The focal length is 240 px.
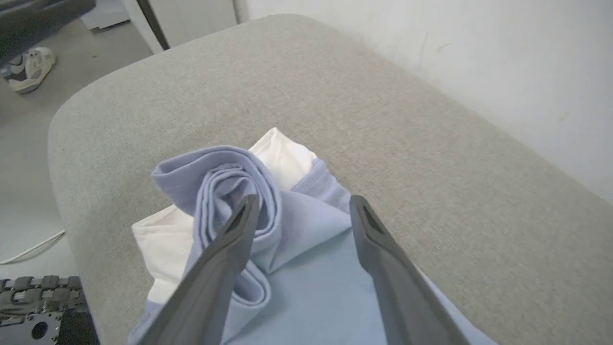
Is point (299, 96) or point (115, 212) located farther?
point (299, 96)

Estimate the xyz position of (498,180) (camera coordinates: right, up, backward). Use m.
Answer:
(0.210, -0.010, -0.249)

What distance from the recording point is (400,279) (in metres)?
0.07

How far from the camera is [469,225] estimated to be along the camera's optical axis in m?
0.21

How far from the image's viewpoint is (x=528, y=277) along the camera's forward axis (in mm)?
190

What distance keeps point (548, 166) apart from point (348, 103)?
9.99 inches

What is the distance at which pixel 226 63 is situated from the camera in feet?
1.17

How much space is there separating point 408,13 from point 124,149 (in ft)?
1.81

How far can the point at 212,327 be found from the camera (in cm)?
6.1

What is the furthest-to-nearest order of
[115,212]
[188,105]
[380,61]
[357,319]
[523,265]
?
[380,61] > [188,105] > [115,212] > [523,265] > [357,319]

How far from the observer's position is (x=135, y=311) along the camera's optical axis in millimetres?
189

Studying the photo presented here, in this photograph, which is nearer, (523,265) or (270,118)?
(523,265)

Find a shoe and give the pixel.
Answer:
(26, 69)

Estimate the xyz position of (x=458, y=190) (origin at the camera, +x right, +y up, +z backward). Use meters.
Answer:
(0.156, -0.020, -0.237)

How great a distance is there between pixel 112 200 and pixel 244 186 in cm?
17.7

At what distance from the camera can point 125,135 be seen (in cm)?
28.0

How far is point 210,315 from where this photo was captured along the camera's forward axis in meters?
0.06

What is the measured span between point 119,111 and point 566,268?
51.6 centimetres
